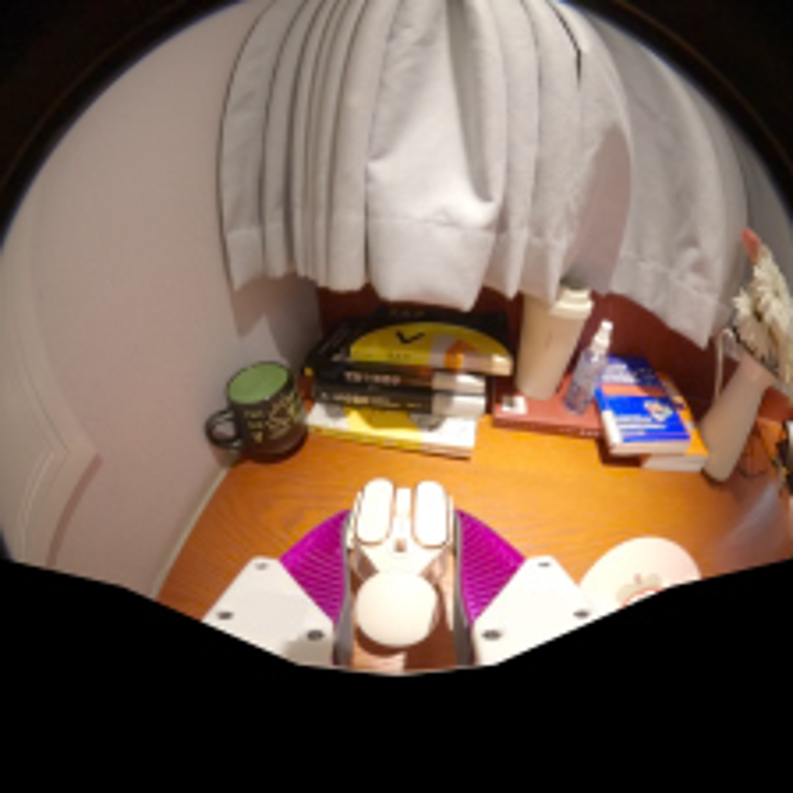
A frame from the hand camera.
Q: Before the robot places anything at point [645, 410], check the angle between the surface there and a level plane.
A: Around 7 deg.
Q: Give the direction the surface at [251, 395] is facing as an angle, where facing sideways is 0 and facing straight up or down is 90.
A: Around 88 deg.
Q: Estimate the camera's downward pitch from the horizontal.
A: Around 39 deg.
